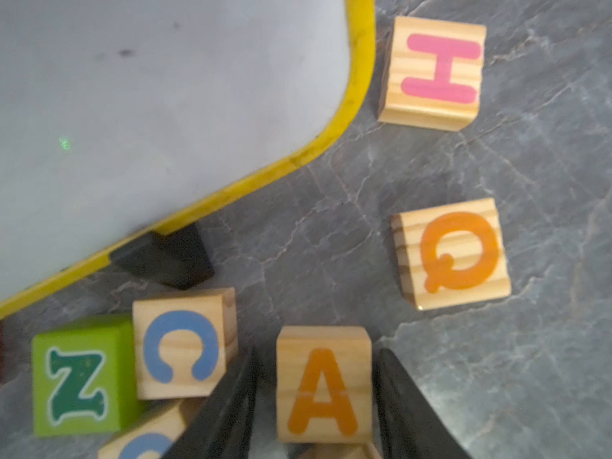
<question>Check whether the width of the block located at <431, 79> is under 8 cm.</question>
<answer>yes</answer>
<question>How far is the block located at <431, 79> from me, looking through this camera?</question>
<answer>~89 mm</answer>
